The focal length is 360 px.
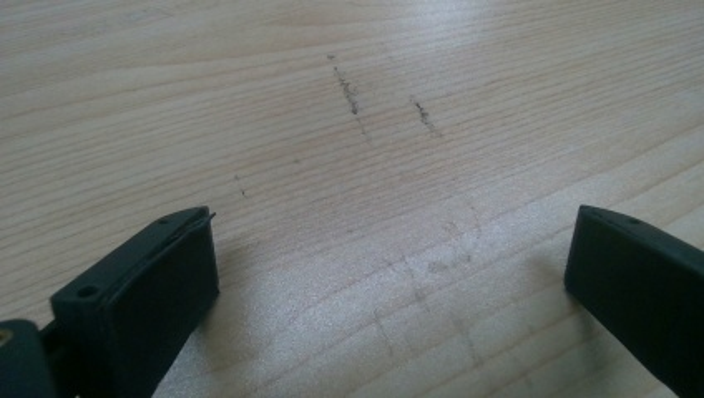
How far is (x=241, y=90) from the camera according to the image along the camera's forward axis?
127 millimetres

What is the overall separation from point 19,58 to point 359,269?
0.150 metres

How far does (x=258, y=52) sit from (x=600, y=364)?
5.64 inches

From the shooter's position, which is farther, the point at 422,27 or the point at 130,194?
the point at 422,27

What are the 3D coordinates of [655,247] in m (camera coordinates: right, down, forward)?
(0.054, 0.009, 0.064)

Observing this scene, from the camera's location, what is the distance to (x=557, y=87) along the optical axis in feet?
0.414

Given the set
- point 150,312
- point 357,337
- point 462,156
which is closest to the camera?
point 150,312

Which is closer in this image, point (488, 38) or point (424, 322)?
point (424, 322)

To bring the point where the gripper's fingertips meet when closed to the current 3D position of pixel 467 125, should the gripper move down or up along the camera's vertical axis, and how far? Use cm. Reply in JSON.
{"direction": "up", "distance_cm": 3.2}

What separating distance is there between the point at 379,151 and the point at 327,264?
0.040m

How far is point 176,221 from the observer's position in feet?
0.246

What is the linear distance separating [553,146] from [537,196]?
0.066 feet

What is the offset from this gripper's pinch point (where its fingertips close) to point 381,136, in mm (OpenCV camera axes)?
(0, -28, 4)

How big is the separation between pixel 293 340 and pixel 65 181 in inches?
3.45

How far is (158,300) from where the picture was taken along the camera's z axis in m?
0.065

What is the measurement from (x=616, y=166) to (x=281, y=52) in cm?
12.0

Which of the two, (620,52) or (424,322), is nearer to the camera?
(424,322)

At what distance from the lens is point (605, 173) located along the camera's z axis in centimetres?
11.0

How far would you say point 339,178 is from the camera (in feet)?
0.363

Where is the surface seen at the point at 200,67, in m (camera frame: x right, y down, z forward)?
(-0.056, -0.049, 0.132)

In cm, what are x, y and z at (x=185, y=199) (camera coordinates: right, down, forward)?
(-5.0, 0.0, 10.8)

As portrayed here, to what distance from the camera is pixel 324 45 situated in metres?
0.136

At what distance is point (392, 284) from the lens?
9.6 centimetres

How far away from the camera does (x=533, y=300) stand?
9.4 centimetres

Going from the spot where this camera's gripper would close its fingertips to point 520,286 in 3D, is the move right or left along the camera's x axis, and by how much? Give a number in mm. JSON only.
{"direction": "right", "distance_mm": 35}

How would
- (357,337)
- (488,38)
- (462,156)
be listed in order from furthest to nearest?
(488,38) → (462,156) → (357,337)

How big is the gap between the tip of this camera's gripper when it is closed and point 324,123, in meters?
0.038
